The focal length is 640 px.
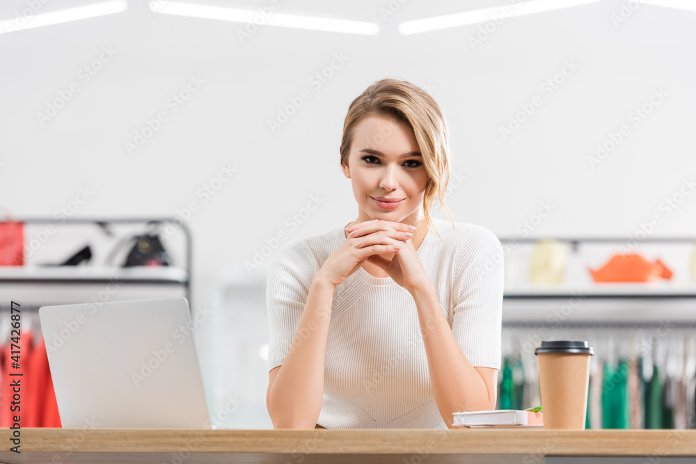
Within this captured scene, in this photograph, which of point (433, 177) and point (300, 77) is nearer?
point (433, 177)

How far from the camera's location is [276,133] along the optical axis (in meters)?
3.14

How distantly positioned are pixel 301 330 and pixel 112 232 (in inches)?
85.5

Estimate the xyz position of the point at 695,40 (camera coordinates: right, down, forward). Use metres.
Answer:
(1.56, -0.86, 2.89)

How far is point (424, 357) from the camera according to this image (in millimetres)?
1265

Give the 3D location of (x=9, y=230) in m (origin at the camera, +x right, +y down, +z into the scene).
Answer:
(-1.46, -0.01, 2.78)

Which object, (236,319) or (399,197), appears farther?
(236,319)

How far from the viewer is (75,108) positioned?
124 inches

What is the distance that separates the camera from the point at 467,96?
313 centimetres

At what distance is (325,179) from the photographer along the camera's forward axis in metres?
3.10

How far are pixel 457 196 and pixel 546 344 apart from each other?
2.26m

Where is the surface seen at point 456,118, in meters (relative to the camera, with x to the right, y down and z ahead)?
(0.52, -0.55, 3.11)

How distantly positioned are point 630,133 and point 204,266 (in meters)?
2.11

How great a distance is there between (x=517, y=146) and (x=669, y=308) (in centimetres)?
99

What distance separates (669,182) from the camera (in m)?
2.99

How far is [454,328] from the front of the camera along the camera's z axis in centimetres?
123

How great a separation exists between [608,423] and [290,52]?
2147 millimetres

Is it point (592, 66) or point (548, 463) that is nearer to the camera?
point (548, 463)

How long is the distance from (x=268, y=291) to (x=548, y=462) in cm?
82

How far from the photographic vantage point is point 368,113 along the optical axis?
129 centimetres

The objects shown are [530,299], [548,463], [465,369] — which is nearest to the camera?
[548,463]

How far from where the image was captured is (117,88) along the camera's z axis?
10.4 feet

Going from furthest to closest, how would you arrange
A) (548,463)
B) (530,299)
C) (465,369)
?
(530,299) → (465,369) → (548,463)
